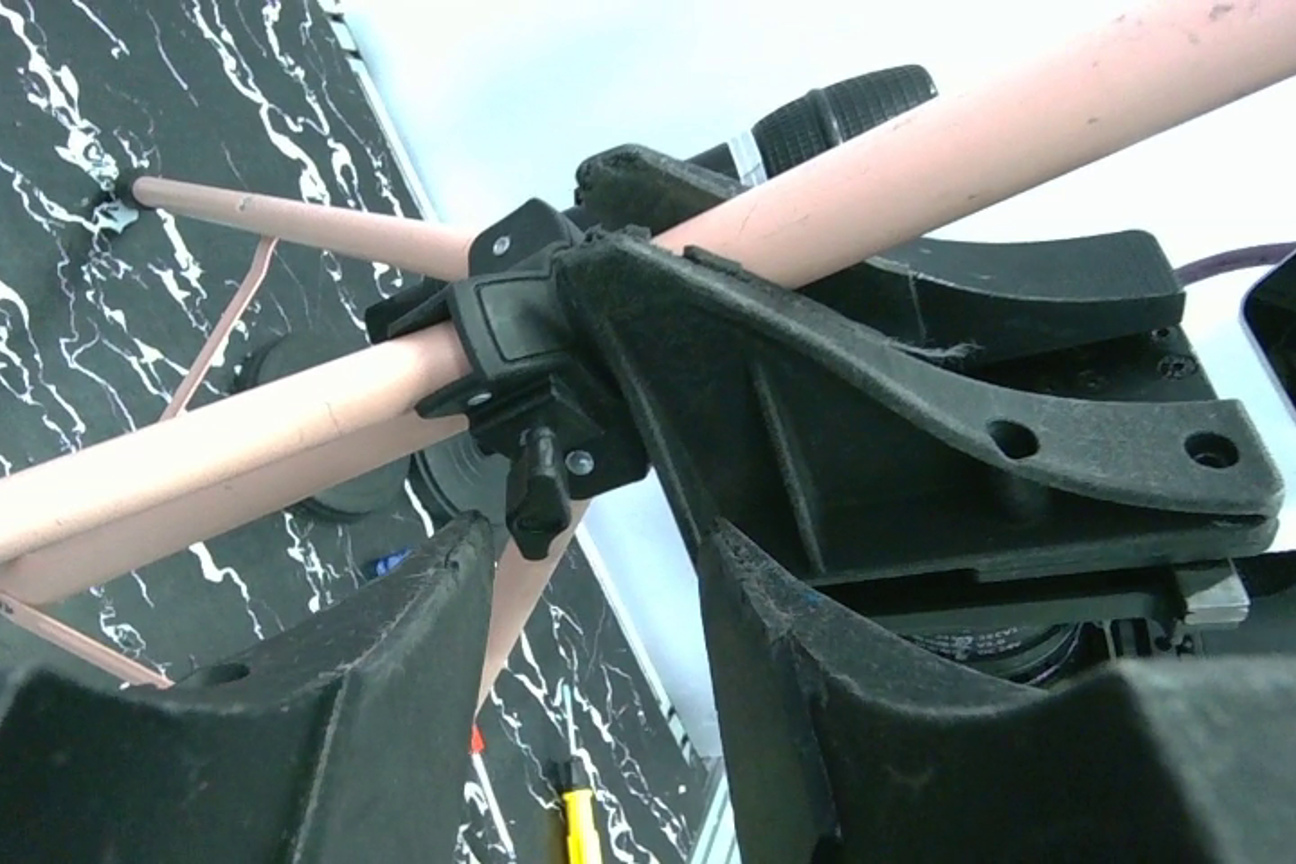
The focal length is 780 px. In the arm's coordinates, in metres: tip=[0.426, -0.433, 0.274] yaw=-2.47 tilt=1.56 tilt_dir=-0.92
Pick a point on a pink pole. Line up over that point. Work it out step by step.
Pink pole: at (1183, 54)
Where the gripper would land: (592, 532)
Offset right in the picture ≈ -0.027 m (measured parallel to the ground, though from here the point appears right of the landing spot)
Offset up in the picture ≈ 0.021 m
Picture right, in the arm's axes = (cos(yaw), sin(yaw)) = (cos(-2.47), sin(-2.47)) = (-0.783, -0.622)
Picture up, in the arm's axes = (-sin(yaw), cos(yaw)) = (0.622, -0.783)
Move = offset right · picture right + offset up · picture up = -0.027 · (-0.783, -0.622) + 0.021 · (0.622, -0.783) = (0.034, 0.000) m
Goal = tip + move = (0.426, -0.433) + (0.034, 0.000) = (0.460, -0.433) m
Distance to move = √(0.034² + 0.000²) = 0.034 m
Lined up already (within 0.02 m)? 0.034 ≥ 0.02, so no
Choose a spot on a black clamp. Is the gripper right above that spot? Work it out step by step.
Black clamp: at (537, 396)
Where the gripper would land: (592, 532)
Offset right in the picture ≈ -0.028 m
Offset up in the picture ≈ 0.012 m
Picture right, in the arm's axes = (cos(yaw), sin(yaw)) = (cos(-2.47), sin(-2.47)) = (-0.783, -0.622)
Picture up, in the arm's axes = (-sin(yaw), cos(yaw)) = (0.622, -0.783)
Move = offset right · picture right + offset up · picture up = -0.028 · (-0.783, -0.622) + 0.012 · (0.622, -0.783) = (0.029, 0.008) m
Goal = tip + move = (0.426, -0.433) + (0.029, 0.008) = (0.455, -0.425) m
Distance to move = √(0.029² + 0.008²) = 0.030 m
Lined up (within 0.02 m)? 0.030 ≥ 0.02, so no
